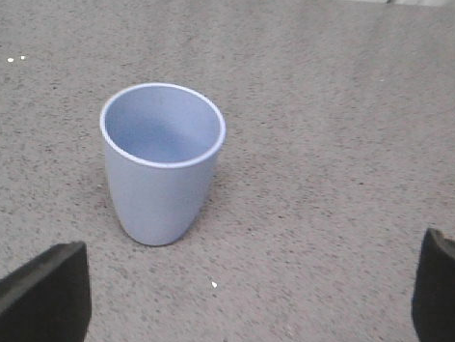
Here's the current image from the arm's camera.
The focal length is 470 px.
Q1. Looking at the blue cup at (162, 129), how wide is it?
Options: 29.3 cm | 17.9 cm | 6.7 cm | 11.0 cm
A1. 6.7 cm

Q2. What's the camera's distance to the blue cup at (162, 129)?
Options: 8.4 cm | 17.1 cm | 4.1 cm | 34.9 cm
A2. 34.9 cm

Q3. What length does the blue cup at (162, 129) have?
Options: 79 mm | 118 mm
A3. 118 mm

